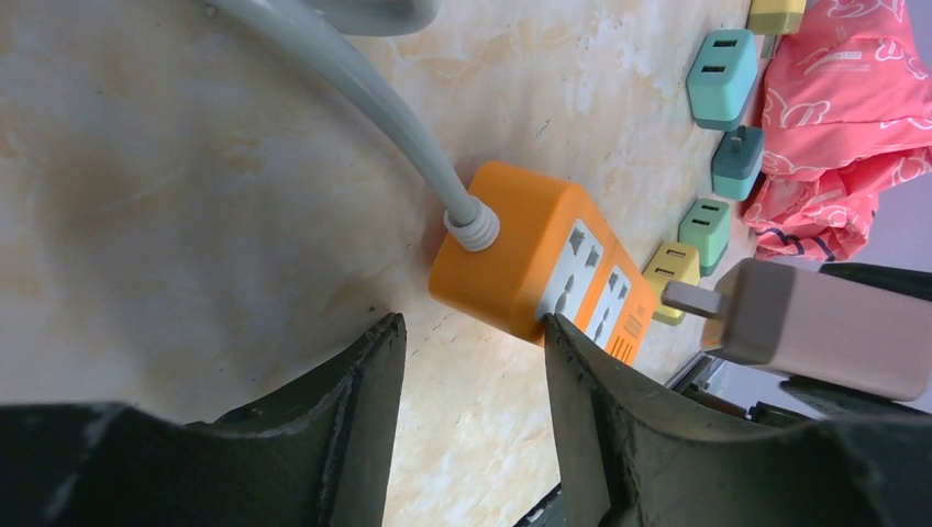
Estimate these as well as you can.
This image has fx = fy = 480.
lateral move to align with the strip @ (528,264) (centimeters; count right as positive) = +1.5
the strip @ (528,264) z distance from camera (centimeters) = 13.2
